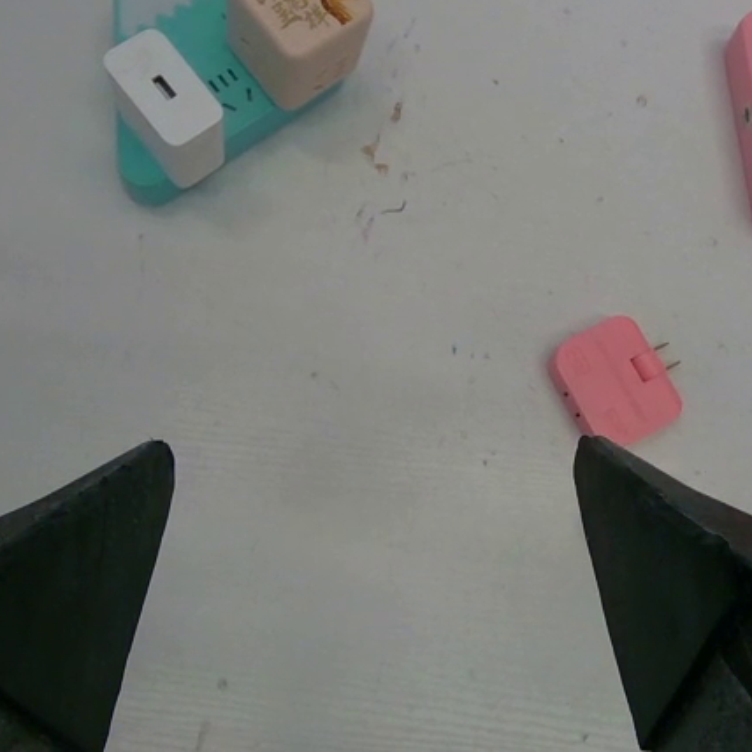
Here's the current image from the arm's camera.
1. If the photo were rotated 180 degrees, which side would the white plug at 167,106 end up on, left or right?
right
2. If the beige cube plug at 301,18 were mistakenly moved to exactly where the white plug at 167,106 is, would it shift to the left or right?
left
